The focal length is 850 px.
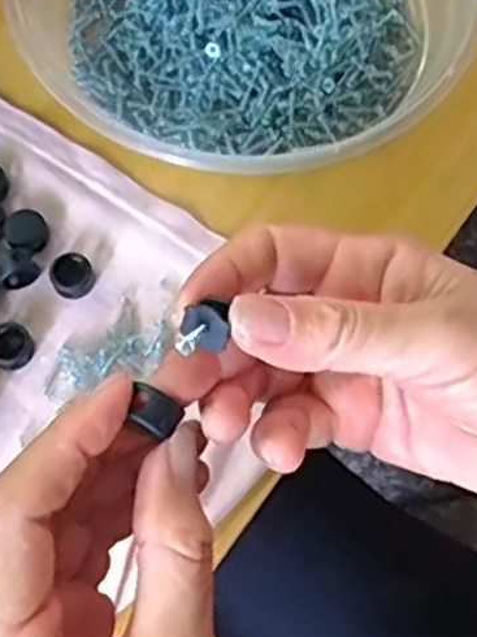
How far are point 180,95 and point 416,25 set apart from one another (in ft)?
0.403

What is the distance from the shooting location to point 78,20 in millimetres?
388

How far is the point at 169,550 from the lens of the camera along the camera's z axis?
0.681 ft

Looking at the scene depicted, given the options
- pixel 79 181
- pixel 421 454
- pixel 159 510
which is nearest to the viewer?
pixel 159 510

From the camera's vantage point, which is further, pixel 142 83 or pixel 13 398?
pixel 142 83

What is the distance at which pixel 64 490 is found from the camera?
20.1cm

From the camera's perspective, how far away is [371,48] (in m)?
0.377

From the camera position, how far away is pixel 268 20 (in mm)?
366

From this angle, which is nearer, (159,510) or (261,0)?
(159,510)

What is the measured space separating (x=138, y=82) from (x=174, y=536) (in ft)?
0.748

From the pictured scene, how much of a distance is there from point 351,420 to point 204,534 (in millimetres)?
71

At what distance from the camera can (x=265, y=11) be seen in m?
0.367

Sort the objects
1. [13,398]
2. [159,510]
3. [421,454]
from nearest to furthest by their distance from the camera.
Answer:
[159,510], [421,454], [13,398]

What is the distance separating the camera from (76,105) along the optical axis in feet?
1.095

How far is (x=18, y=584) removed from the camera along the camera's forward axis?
188 millimetres

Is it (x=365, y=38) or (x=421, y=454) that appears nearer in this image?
(x=421, y=454)

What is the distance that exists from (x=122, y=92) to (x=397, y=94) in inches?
4.84

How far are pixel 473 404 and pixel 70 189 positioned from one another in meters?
0.200

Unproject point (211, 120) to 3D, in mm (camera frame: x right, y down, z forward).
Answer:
(-12, -86, 365)

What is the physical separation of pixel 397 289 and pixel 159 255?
0.129m

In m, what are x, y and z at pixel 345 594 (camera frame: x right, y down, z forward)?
(0.052, 0.134, 0.412)

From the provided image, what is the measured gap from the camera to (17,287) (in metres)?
0.342

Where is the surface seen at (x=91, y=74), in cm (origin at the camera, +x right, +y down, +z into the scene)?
(-6.5, -10.9, 37.5)
